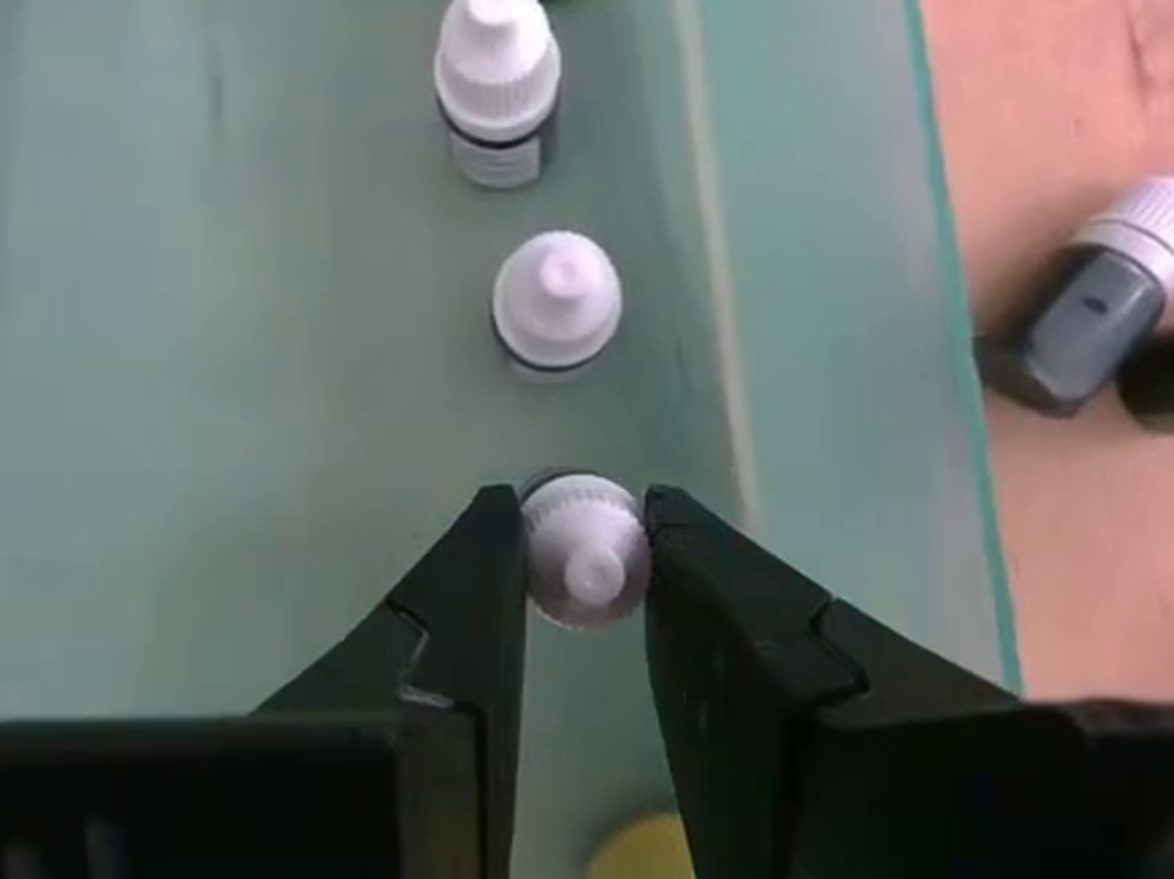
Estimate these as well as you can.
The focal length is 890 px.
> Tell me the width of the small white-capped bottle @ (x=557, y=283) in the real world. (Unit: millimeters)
19 mm
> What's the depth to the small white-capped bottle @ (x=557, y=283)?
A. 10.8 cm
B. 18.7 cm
A.
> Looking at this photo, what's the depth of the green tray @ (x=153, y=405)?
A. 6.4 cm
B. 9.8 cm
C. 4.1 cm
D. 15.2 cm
D.
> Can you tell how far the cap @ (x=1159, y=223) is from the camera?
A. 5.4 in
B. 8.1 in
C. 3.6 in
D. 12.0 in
A.
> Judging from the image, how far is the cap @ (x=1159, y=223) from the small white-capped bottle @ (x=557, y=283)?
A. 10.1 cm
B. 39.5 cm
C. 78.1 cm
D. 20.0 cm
A.
